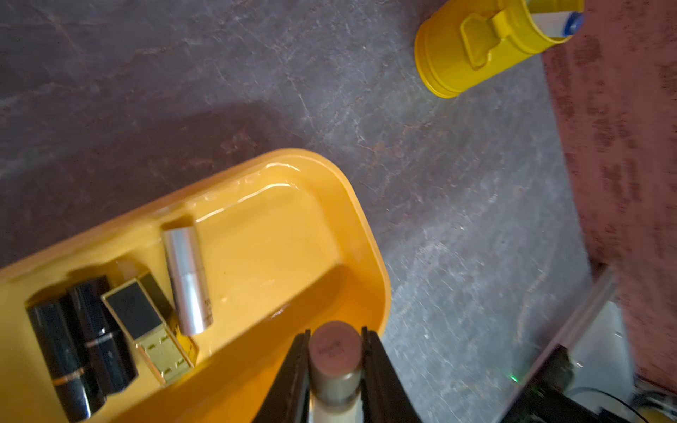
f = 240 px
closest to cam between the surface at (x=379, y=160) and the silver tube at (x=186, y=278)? The silver tube at (x=186, y=278)
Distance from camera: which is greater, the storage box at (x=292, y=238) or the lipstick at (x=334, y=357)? The storage box
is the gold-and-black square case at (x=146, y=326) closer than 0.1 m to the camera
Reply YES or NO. NO
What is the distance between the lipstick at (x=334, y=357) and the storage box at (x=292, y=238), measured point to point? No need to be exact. 0.15 m
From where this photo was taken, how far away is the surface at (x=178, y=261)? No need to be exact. 0.17 m
